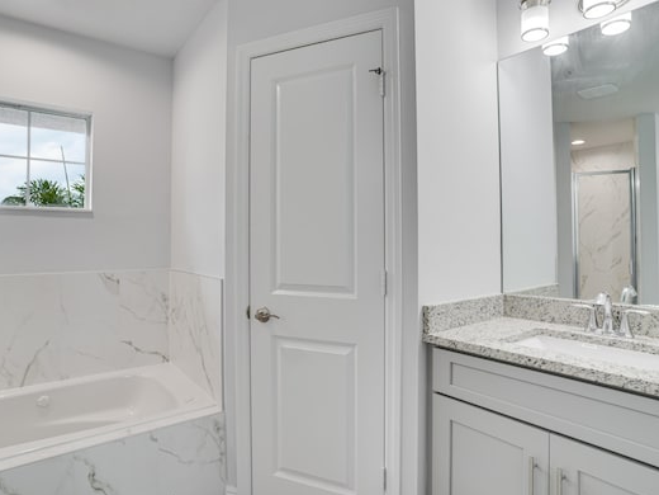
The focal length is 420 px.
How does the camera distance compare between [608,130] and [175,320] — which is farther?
[175,320]

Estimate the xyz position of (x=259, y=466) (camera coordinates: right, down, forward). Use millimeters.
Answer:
(-315, 981, 1890)

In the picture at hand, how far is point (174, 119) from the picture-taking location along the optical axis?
9.18 ft

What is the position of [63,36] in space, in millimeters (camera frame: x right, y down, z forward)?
(-1570, -1250, 2475)

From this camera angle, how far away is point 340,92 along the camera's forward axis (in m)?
1.67

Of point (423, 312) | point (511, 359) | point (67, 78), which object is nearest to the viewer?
point (511, 359)

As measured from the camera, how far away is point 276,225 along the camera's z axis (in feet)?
5.97

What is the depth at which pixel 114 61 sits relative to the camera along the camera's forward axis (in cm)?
264

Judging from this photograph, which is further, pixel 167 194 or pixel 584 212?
pixel 167 194

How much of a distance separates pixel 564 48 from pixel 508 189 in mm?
619

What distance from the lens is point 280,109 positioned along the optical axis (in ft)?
5.94

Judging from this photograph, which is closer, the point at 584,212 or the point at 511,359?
the point at 511,359

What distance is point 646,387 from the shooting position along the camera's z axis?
103 centimetres

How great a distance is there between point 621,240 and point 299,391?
4.74ft

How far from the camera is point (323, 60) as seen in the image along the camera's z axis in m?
1.70

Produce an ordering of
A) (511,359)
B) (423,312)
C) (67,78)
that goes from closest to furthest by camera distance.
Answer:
(511,359) → (423,312) → (67,78)

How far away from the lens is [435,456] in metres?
1.54

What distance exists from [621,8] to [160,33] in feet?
7.74

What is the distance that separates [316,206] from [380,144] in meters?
0.36

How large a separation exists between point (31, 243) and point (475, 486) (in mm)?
2541

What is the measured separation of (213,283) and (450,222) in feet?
3.94

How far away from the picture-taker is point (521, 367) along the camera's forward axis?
4.28ft

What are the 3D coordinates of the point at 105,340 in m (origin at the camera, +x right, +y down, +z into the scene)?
(-1.38, 0.57, 2.60)
